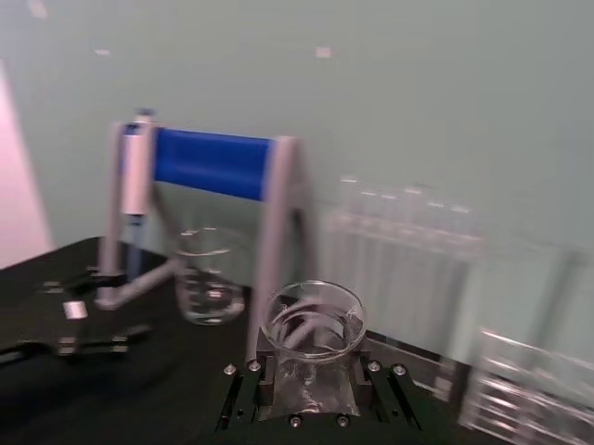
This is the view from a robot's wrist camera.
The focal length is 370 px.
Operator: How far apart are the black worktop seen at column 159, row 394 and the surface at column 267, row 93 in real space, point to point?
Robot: 38.8 centimetres
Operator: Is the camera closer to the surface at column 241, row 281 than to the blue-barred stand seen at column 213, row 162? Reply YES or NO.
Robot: NO
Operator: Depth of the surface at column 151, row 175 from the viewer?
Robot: 48.3 centimetres
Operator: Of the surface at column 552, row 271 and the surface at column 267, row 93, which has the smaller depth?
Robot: the surface at column 552, row 271
